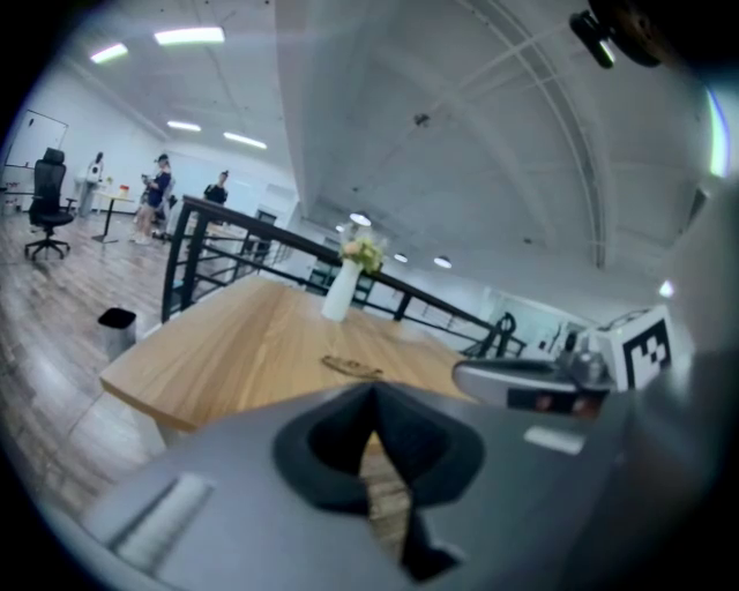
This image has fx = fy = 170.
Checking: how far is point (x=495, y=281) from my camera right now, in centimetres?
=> Close to 561.8 centimetres.
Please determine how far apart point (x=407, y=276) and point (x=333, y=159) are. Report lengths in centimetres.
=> approx 547.2 centimetres
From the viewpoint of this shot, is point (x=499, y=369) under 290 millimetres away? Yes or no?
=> Yes.
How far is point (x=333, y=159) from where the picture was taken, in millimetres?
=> The camera is 3444 millimetres from point (x=333, y=159).
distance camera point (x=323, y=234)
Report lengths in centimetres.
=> The depth is 666.9 centimetres.
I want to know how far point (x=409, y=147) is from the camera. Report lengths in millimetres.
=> 2567 millimetres or so.
